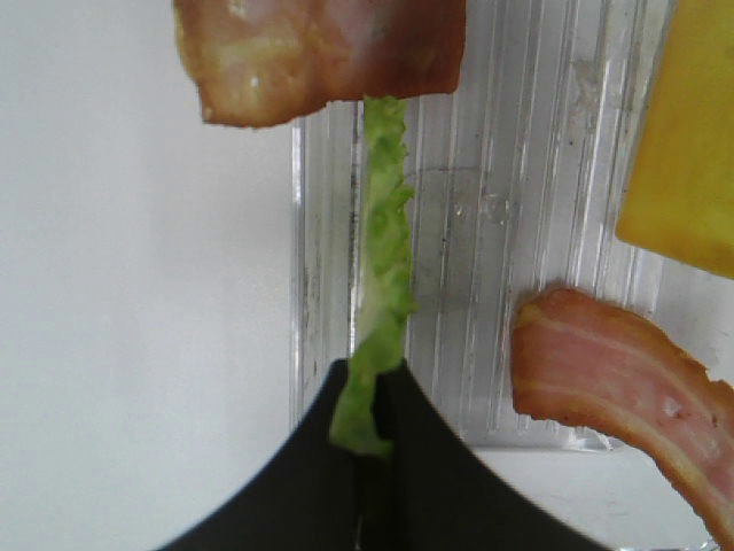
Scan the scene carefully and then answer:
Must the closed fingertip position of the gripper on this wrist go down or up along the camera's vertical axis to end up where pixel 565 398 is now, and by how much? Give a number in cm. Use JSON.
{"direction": "down", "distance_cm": 2.2}

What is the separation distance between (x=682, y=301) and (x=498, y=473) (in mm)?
93

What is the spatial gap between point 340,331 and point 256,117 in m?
0.110

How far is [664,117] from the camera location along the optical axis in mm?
176

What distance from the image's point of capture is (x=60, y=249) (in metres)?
0.188

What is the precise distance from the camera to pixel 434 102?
0.182 m

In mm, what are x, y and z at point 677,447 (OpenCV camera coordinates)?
(101, 64, 185)

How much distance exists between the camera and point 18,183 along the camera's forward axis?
18.2 cm

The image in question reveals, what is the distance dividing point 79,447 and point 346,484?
0.172 m

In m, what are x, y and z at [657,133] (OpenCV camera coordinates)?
(0.091, -0.036, 0.178)

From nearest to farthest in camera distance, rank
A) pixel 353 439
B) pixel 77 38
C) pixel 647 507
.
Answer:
pixel 353 439 → pixel 77 38 → pixel 647 507

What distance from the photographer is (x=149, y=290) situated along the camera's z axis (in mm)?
194

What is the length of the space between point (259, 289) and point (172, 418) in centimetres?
5.9

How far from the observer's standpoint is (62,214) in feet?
0.609

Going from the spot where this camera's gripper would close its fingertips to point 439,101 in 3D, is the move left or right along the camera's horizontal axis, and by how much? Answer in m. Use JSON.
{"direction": "right", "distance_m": 0.024}

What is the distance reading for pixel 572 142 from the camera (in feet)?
0.618

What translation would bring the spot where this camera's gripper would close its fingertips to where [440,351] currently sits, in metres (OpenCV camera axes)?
(0.028, 0.005, 0.084)

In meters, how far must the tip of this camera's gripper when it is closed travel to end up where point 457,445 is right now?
0.040

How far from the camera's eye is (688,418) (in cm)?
18.0

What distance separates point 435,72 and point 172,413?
0.149 m

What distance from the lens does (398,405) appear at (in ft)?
0.311

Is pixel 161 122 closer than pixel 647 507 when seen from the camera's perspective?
Yes

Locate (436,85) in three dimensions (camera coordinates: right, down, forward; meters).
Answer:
(0.022, -0.051, 0.177)

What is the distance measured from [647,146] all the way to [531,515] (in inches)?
5.93

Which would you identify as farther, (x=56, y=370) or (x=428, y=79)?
(x=56, y=370)

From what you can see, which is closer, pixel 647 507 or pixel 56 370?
pixel 56 370

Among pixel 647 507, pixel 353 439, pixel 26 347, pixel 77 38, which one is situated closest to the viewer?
pixel 353 439
